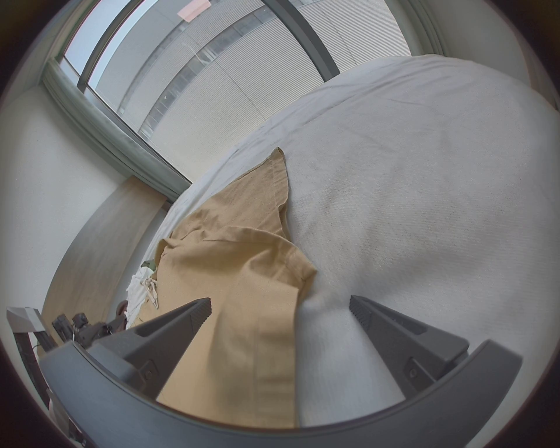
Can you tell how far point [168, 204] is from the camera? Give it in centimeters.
around 120.4 cm
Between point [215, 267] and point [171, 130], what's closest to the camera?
point [215, 267]
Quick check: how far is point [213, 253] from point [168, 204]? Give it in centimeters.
around 143.7 cm
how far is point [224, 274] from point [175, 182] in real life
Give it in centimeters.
around 130.0 cm
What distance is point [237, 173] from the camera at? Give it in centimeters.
around 38.5 cm
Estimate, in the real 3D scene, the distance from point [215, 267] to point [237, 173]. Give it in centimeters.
around 30.2 cm
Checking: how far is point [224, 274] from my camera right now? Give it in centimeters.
around 14.4 cm
